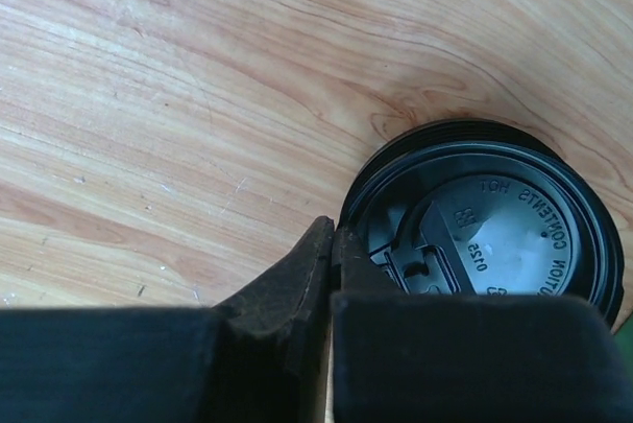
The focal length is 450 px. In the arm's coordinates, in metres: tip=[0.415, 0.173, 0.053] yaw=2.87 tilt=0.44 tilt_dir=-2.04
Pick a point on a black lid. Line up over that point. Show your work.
Black lid: pixel (478, 218)
Going straight down, the gripper lands at: (330, 181)
Error right in the picture ≈ 0.048 m
Error up in the picture ≈ 0.004 m
Picture right, in the arm's axes = (cos(yaw), sin(yaw)) = (cos(2.87), sin(2.87)) = (-0.963, 0.268)
Picture up, in the arm's axes = (-sin(yaw), cos(yaw)) = (-0.268, -0.963)
Move = error right × picture right + error up × picture up = 0.048 × (-0.963, 0.268) + 0.004 × (-0.268, -0.963) = (-0.047, 0.009) m
Goal = tip + move = (0.415, 0.173) + (-0.047, 0.009) = (0.368, 0.182) m
Distance to move = √((-0.047)² + 0.009²) = 0.048 m
Lined up already (within 0.02 m)? 0.048 ≥ 0.02, so no
